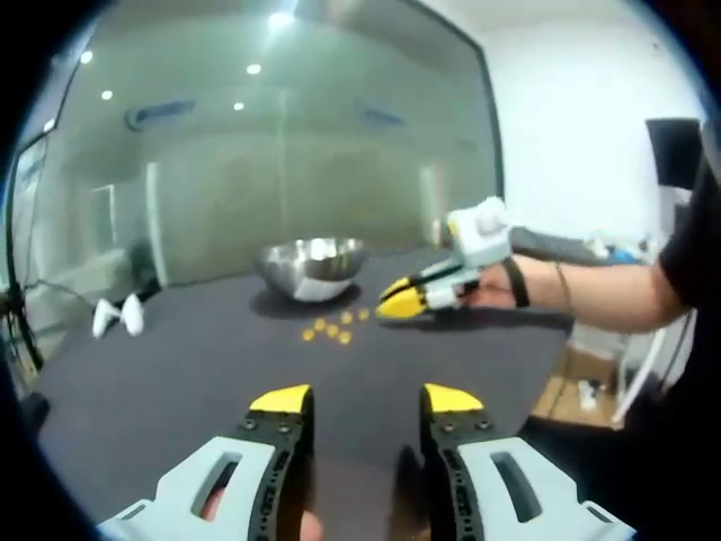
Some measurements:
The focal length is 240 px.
I'd like the distance from the camera to the stainless steel bowl at (314,268). [mm] Leave out the unit.
Answer: 325
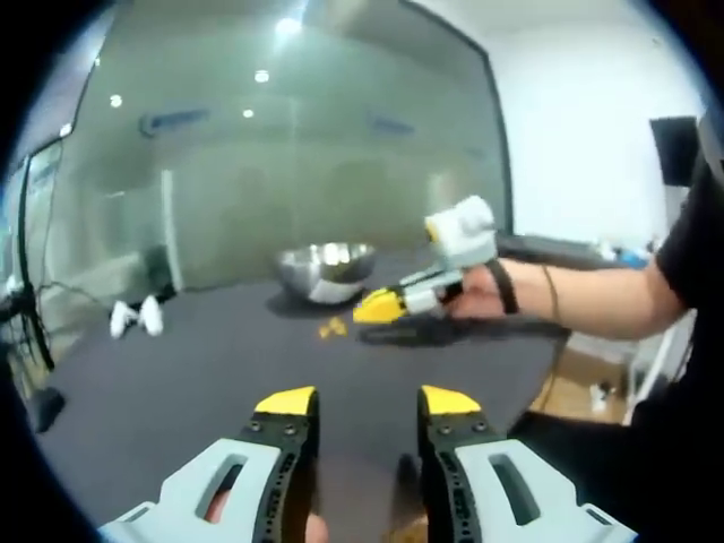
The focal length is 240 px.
I'd like the distance from the camera to the round stainless steel bowl at (326,270). [mm] Leave out the unit.
Answer: 353
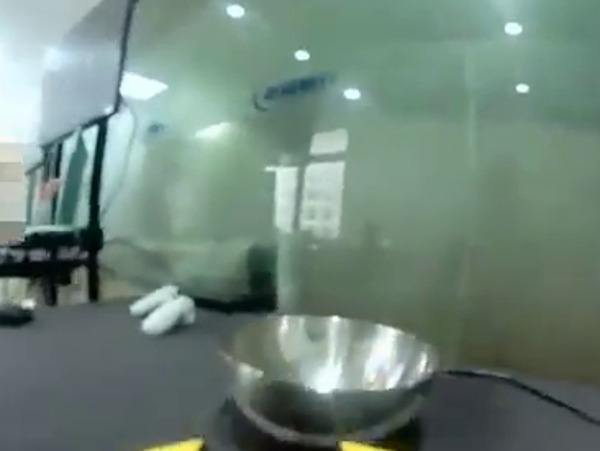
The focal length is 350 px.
I'd like the distance from the camera to pixel (446,18). [mm] Leave out the unit.
Answer: 567
